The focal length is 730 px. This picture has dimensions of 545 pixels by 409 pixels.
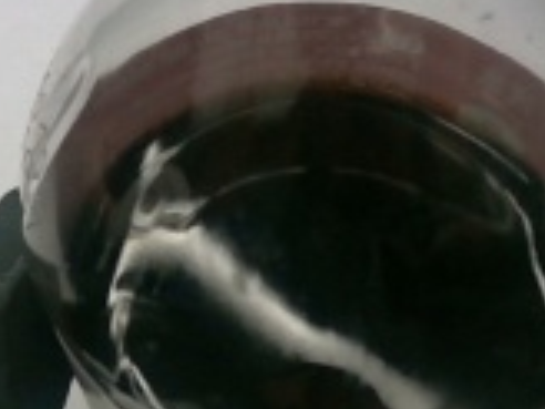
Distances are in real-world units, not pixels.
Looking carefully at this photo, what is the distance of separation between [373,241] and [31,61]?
20.0 cm

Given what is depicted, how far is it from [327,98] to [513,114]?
0.051ft

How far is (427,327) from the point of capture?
0.061 meters

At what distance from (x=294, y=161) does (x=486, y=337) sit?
0.072ft

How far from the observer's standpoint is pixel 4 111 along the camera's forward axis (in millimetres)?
219

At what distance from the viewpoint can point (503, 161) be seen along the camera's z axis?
6.1 cm

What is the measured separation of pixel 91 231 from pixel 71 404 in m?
0.111

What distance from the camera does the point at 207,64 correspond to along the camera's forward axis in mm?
61

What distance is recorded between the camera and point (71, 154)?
0.223 feet

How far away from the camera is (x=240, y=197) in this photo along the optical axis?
2.40 inches

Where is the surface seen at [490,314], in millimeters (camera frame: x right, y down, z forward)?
(18, 9, 62)

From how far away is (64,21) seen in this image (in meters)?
0.244

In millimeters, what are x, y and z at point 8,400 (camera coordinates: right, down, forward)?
(-26, 19, 70)

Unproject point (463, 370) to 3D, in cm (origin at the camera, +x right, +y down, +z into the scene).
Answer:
(1.6, 1.4, 6.2)

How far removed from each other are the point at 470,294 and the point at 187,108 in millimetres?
29

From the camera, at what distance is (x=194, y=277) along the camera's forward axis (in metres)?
0.062

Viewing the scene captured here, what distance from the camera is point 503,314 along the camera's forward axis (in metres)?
0.062
